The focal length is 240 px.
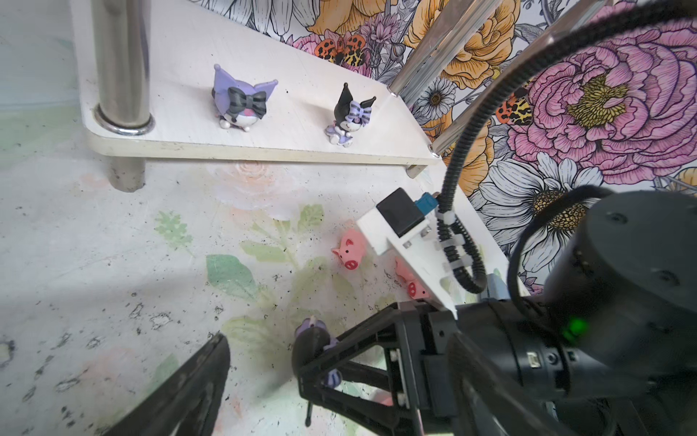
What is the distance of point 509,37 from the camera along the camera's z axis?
0.641 metres

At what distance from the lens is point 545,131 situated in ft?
1.946

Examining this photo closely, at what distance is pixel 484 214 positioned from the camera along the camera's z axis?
701 millimetres

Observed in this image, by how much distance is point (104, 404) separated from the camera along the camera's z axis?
0.458 feet

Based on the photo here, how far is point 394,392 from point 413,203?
0.364 ft

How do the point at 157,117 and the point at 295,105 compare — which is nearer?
the point at 157,117

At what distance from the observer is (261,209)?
0.268 metres

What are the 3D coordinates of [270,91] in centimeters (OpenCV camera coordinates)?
(-5.9, -9.3, 20.7)

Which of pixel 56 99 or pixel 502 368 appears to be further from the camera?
pixel 56 99

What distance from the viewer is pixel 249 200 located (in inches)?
10.44

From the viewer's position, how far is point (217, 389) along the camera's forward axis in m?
0.086

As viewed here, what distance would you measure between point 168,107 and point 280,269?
15.8 centimetres

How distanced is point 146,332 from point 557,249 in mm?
774

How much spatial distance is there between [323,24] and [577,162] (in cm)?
64.7

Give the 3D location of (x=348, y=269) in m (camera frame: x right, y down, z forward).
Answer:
(0.010, 0.063, 0.280)

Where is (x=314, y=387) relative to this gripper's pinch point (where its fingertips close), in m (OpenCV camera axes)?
(-0.016, 0.057, 0.066)

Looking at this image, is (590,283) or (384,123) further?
(384,123)

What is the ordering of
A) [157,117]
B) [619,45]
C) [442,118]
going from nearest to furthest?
[157,117] → [619,45] → [442,118]

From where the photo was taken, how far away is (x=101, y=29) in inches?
4.80

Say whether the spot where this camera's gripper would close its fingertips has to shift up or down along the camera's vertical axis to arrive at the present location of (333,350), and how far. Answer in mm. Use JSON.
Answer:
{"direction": "down", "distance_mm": 34}

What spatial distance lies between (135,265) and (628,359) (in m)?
0.290

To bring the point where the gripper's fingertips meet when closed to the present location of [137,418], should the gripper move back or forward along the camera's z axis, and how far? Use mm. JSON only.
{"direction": "back", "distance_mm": 35}

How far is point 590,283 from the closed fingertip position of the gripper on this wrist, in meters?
0.112

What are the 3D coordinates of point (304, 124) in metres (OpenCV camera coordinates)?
(-0.040, -0.091, 0.281)

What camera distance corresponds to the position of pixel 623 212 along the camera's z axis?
10.7cm

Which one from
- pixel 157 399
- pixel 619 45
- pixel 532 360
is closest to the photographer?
pixel 157 399
